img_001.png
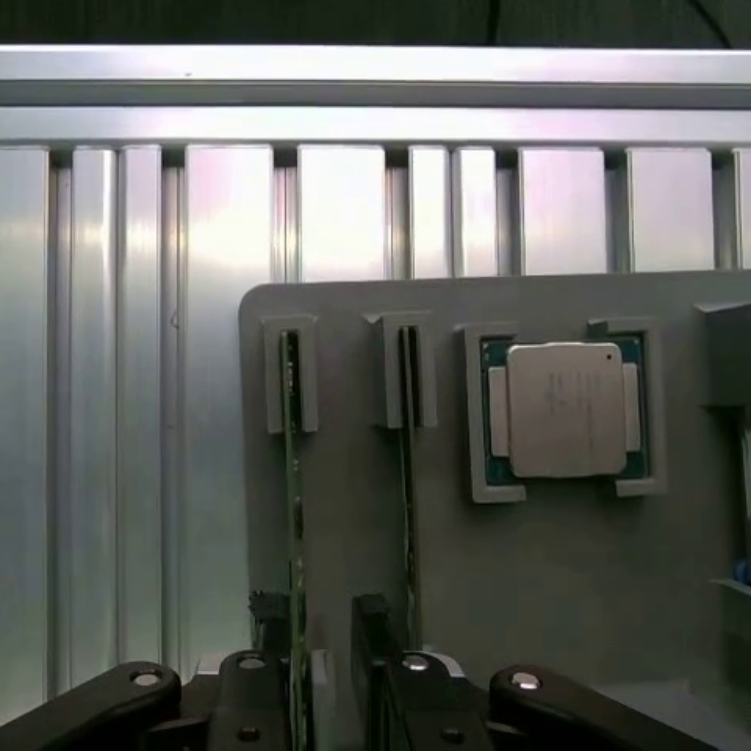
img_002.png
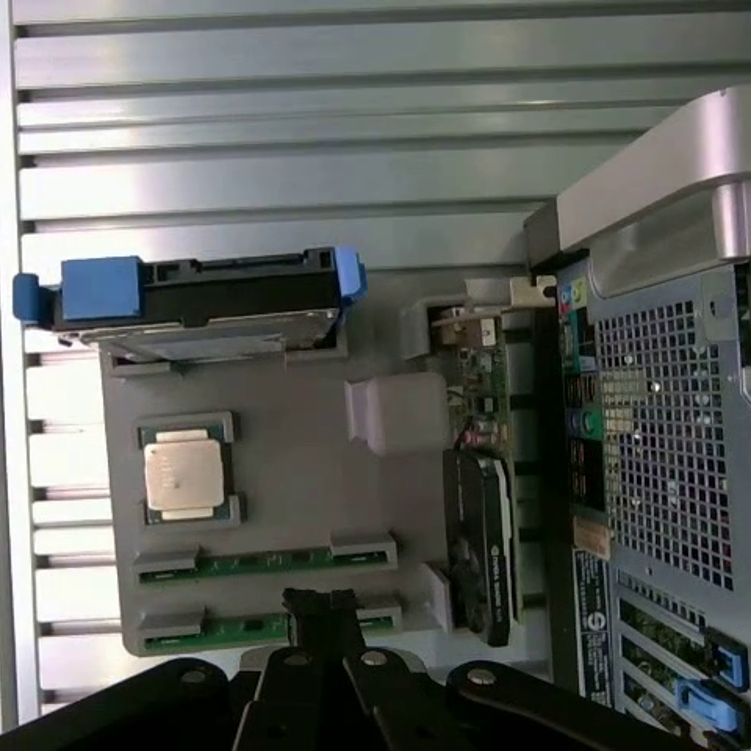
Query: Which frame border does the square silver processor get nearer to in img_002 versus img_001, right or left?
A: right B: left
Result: B
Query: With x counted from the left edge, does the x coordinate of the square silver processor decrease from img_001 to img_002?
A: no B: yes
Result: B
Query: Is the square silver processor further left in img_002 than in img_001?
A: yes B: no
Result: A
